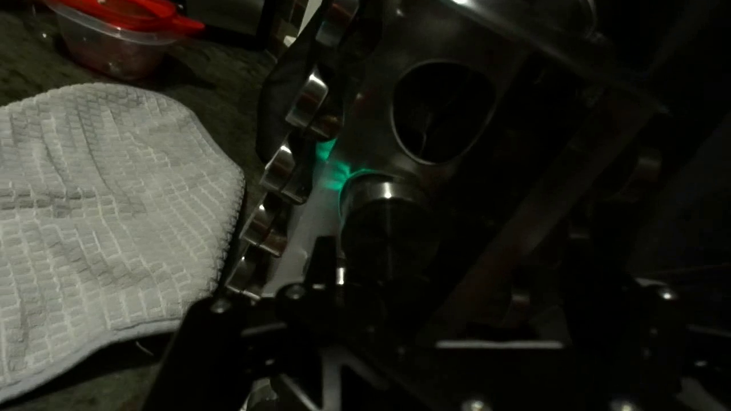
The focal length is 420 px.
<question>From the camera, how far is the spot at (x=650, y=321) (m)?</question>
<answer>The z-distance from the camera to the spot at (x=650, y=321) is 0.097 metres.</answer>
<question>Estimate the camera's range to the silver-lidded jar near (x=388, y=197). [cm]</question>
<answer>The estimated depth of the silver-lidded jar near (x=388, y=197) from the camera is 17.5 centimetres.</answer>
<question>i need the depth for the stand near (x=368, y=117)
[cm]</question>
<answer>The stand near (x=368, y=117) sits 18.7 centimetres from the camera.</answer>
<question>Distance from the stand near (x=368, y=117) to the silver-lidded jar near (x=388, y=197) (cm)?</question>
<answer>Measured point to point, the silver-lidded jar near (x=388, y=197) and the stand near (x=368, y=117) are 3.9 centimetres apart.</answer>
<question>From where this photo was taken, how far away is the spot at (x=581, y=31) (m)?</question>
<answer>The camera sees the spot at (x=581, y=31) at a depth of 0.212 metres.</answer>
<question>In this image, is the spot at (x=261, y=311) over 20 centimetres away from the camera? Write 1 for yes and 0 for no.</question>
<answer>0</answer>
